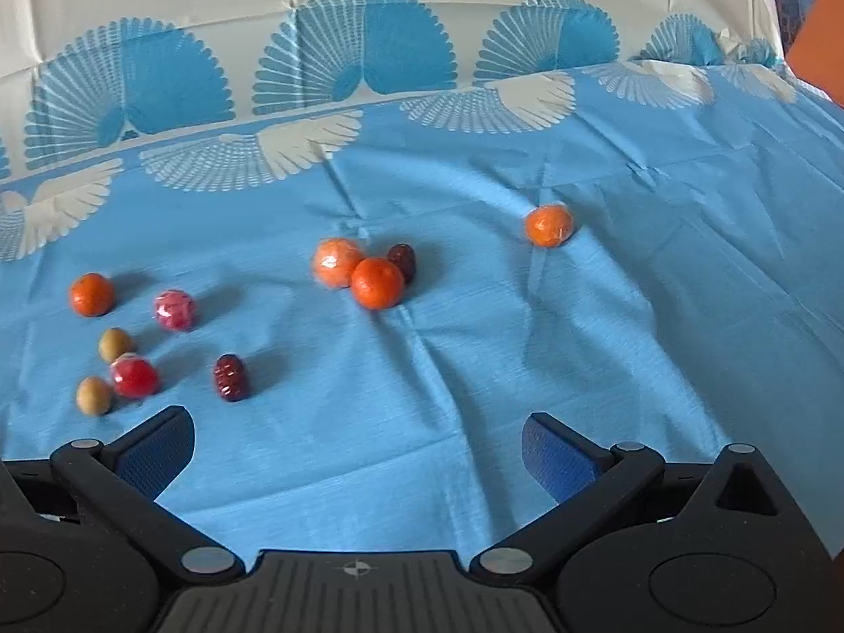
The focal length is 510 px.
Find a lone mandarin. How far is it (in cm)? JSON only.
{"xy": [549, 226], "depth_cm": 38.2}
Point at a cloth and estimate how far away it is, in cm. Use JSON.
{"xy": [566, 383], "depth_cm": 29.5}
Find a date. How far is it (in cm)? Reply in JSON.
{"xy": [230, 378], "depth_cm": 31.0}
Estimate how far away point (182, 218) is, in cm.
47.0
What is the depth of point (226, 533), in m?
0.247
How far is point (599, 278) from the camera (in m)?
0.355
